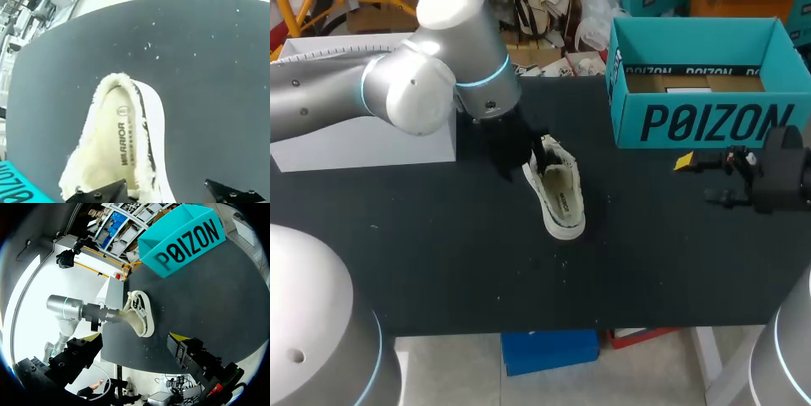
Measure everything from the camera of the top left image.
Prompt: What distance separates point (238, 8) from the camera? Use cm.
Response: Around 16.5 cm

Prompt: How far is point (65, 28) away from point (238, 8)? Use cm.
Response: Around 33.8 cm

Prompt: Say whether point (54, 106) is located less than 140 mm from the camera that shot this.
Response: Nope

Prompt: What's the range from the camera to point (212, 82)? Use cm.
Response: Around 17.0 cm

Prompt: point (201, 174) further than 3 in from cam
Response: Yep

